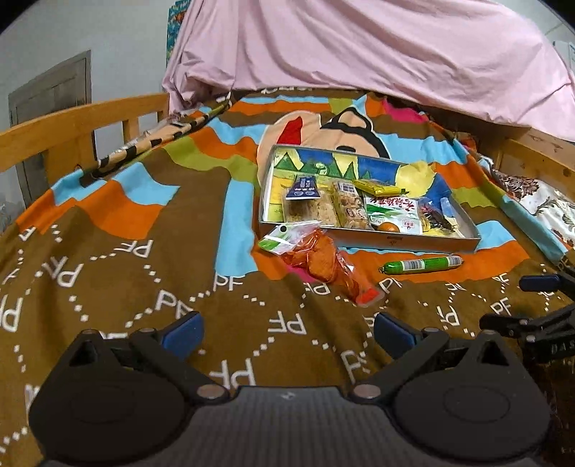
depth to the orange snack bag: 28.7 centimeters
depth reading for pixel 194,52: 62.9 centimeters
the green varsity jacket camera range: not in the image
